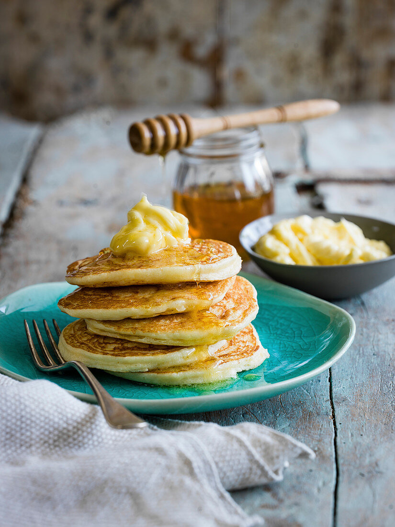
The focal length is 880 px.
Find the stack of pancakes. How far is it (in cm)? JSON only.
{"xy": [163, 315], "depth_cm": 50.1}
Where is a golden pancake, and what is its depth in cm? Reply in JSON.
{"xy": [142, 300], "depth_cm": 49.6}
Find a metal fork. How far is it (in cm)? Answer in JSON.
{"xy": [99, 393], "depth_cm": 45.3}
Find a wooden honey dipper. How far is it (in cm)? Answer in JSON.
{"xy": [195, 127], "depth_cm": 68.6}
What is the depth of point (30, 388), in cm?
46.0
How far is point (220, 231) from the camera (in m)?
0.71
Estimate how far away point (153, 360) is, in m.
0.49
